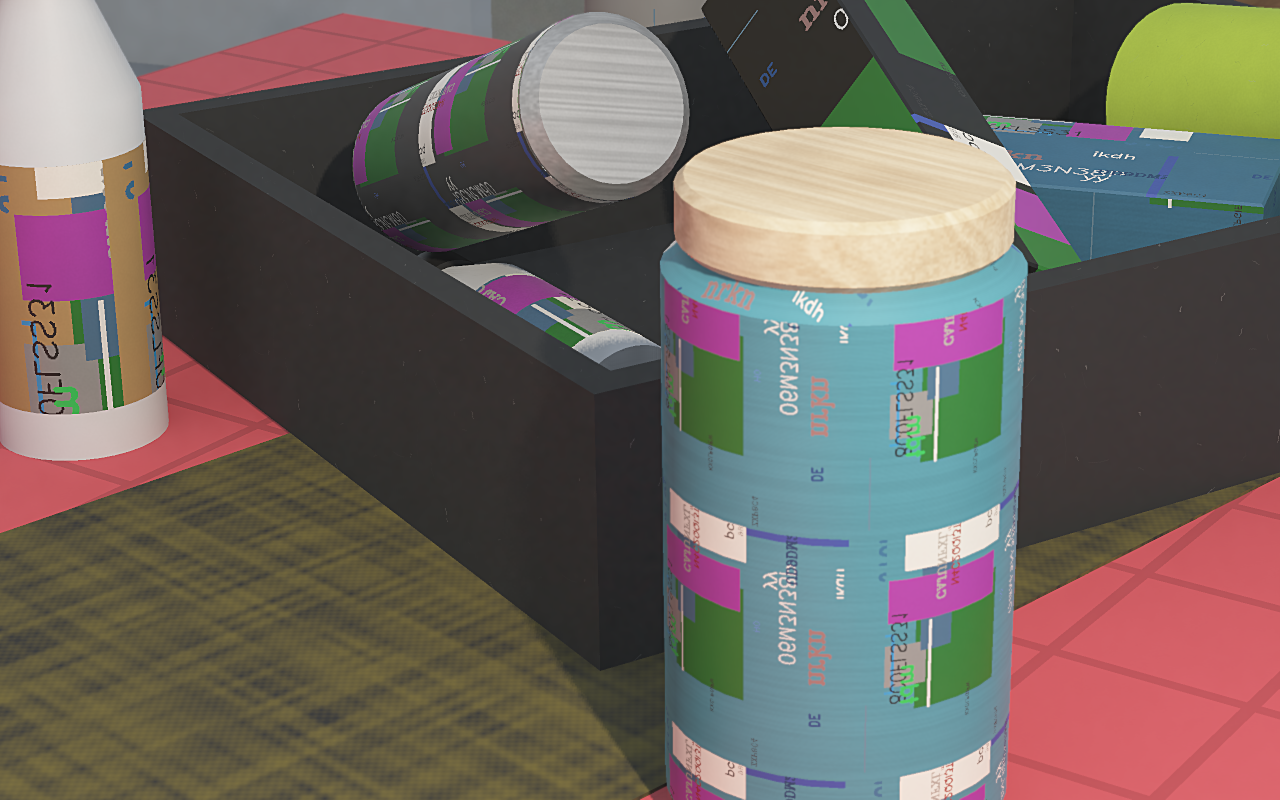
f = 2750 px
Input: Tell me the distance from the camera to the can @ (524, 135). Use inches.
Output: ~29.7 inches.
Input: How far does the camera sit from the point at (798, 709) (inches)?
Output: ~22.9 inches.
Input: Assess if the jar @ (840, 468) is at a larger distance from the camera than the point at (493, 353).
Output: No.
Input: In terms of distance to the camera, which is greater: the point at (645, 174) or the point at (987, 49)?
Output: The point at (987, 49).
Input: Camera-to-point at (1143, 298) range (inches)?
Output: ~29.5 inches.
Input: Can you tell if the point at (457, 381) is more than 50 inches away from the camera?
Output: No.
Input: The point at (322, 331) — depth (inches)?
Output: ~31.6 inches.
